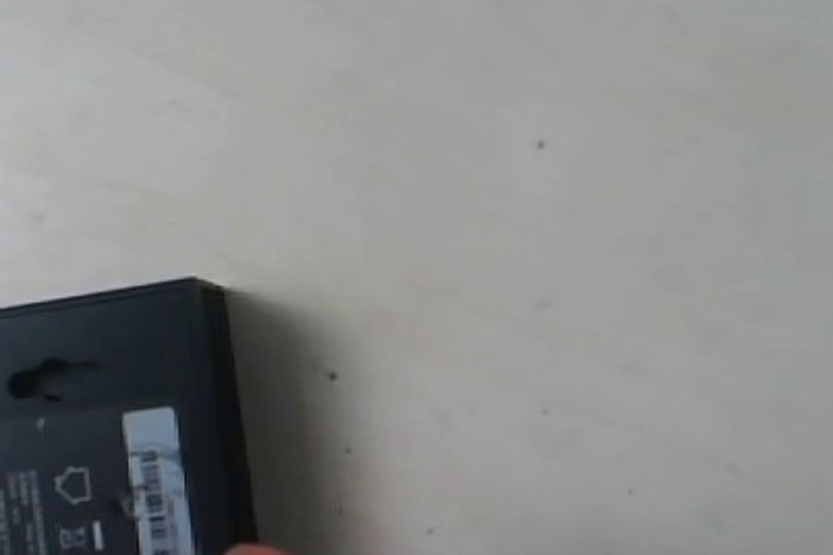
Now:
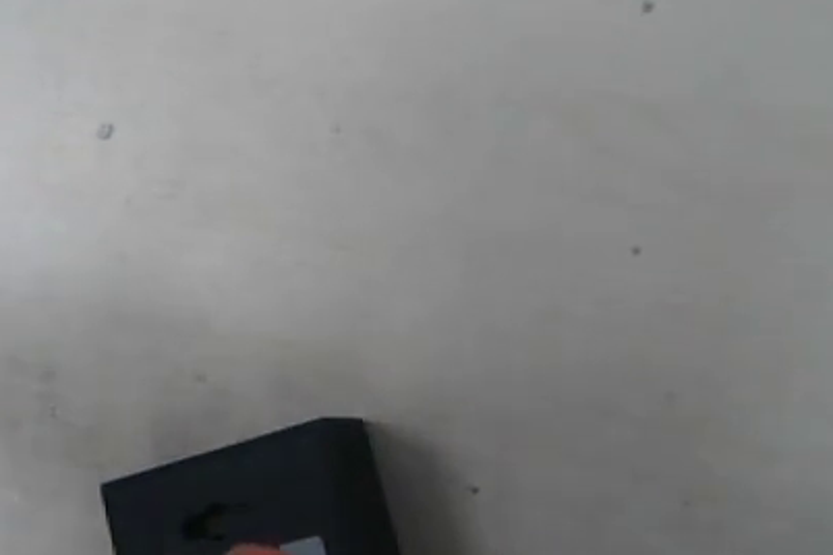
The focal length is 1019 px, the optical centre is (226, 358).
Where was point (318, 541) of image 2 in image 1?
[169, 413]
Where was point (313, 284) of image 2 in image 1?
[187, 129]
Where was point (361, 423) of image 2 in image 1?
[223, 292]
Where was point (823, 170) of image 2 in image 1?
[735, 92]
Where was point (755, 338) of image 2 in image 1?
[639, 254]
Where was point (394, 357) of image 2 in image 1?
[267, 223]
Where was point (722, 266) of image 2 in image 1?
[621, 175]
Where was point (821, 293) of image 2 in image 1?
[710, 216]
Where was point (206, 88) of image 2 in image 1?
out of view
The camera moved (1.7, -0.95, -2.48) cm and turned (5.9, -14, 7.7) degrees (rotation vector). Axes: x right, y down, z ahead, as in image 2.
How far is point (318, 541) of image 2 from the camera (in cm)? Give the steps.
Same point in image 1: (169, 413)
Lens distortion: small
Without the rotation = (169, 413) rotated by (-5.9, 14, -7.7) degrees = (436, 512)
Shift in x = 436 - 318 = 118 px
Pixels from centre = 436 - 226 = 210 px
Depth = (focal length * move right - pixels from centre * move ahead) / shift = (1019 * 1.7 - 210 * (-2.48)) / 118 = (1732.3 - (-520.8)) / 118 = 2253.1 / 118 = 19.1 cm
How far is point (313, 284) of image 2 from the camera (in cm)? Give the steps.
Same point in image 1: (187, 129)
Lens distortion: small
Without the rotation = (187, 129) rotated by (-5.9, 14, -7.7) degrees = (413, 225)
Shift in x = 413 - 313 = 100 px
Pixels from centre = 413 - 226 = 187 px
Depth = (focal length * move right - pixels from centre * move ahead) / shift = (1019 * 1.7 - 187 * (-2.48)) / 100 = (1732.3 - (-463.76)) / 100 = 2196.06 / 100 = 22.0 cm
